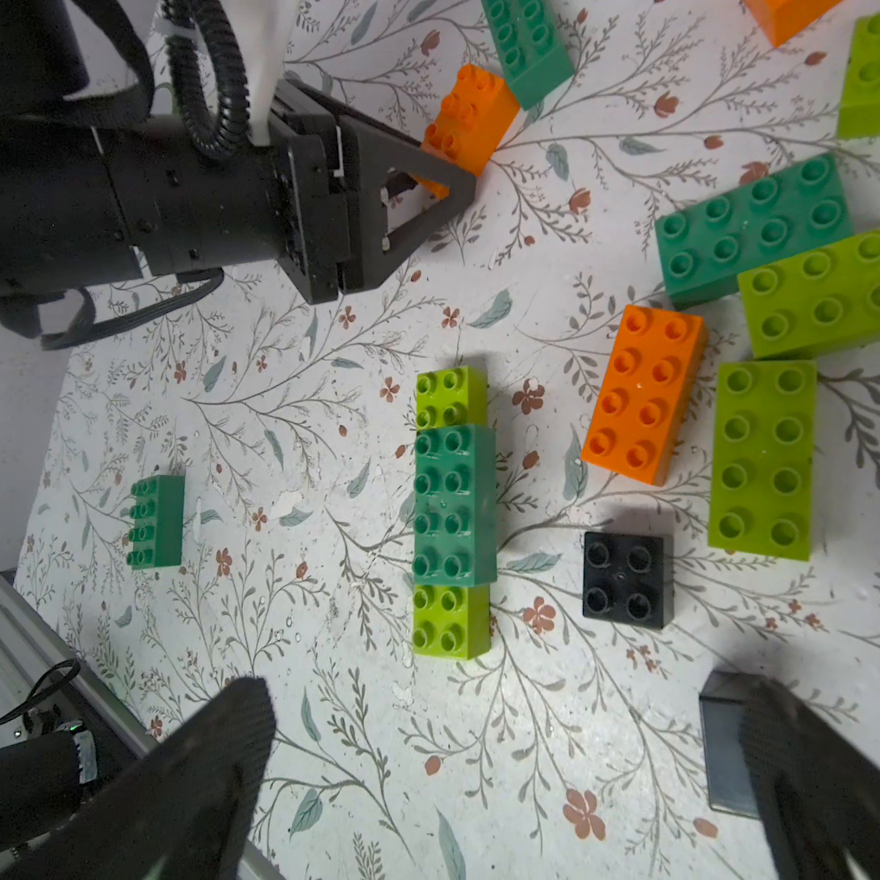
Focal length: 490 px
The up/down move of the end effector in its own frame that lines it up with the orange brick at 657,350 is 2.7 cm up.
For the fingers to line up with the lime brick at 760,493, the hand should shift 8.6 cm to the right.
The camera is separated from the orange brick at 657,350 by 19.6 cm.
To bring the fingertips to the dark green lego brick at 785,215, the gripper must move 9.9 cm to the right, 7.3 cm up and 13.2 cm forward.
